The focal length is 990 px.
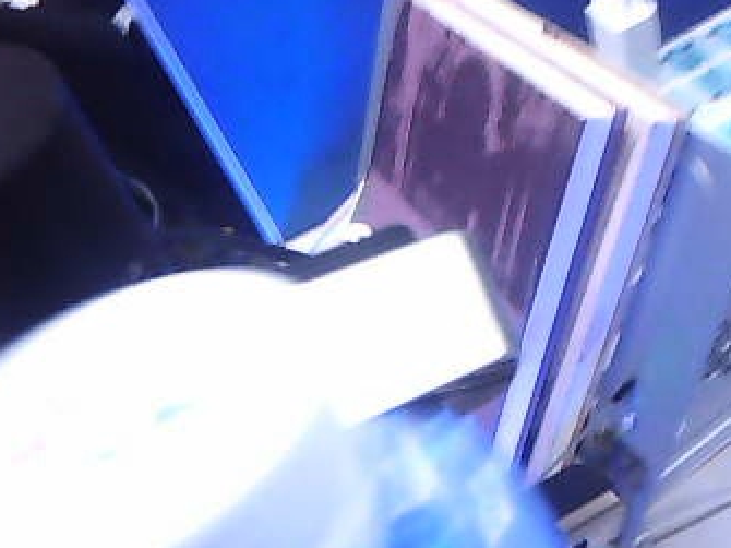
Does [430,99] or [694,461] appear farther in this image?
[694,461]

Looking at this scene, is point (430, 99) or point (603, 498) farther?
point (430, 99)

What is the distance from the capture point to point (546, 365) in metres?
0.454

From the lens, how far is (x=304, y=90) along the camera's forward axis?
72.6 centimetres

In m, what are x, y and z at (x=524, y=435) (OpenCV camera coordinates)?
(0.077, 0.078, 0.479)

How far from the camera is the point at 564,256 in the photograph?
1.369 ft

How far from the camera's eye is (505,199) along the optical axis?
433 mm

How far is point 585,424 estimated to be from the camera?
48.3 centimetres

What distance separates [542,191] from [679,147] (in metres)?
0.057

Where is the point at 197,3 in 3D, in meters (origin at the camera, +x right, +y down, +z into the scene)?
(-0.111, -0.179, 0.653)

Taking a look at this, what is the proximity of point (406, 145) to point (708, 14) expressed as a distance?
0.431m

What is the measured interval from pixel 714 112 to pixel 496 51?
12.75 inches

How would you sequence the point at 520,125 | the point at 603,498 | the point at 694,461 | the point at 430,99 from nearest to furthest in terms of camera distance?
1. the point at 603,498
2. the point at 520,125
3. the point at 430,99
4. the point at 694,461

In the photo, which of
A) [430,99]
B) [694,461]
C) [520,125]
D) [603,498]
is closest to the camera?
[603,498]

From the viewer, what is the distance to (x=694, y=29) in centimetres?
76.8

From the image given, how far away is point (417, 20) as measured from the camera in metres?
0.470

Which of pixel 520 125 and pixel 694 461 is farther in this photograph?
pixel 694 461

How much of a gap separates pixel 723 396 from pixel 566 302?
0.655 feet

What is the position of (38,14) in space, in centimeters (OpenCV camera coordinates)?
(-35.0, -27.8, 106.1)

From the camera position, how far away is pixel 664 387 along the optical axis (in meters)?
0.435

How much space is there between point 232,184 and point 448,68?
0.338 metres

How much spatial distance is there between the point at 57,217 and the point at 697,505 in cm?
45.3

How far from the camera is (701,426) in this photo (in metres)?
0.572
